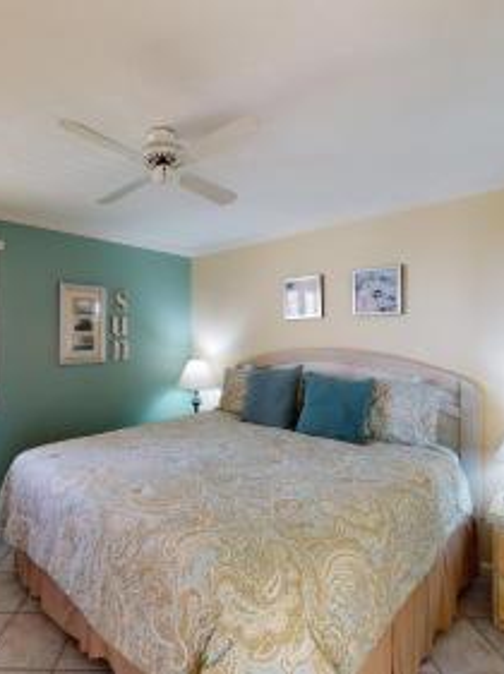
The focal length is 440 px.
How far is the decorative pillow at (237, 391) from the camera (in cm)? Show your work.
Edge pixels: (248, 365), (239, 416)
Real size: about 42.6 cm
Size in the image = sqrt((248 - 239)^2 + (416 - 365)^2) = 52 px
Distance = focal length * real size / size in the image = 440 * 42.6 / 52 = 360.5 cm
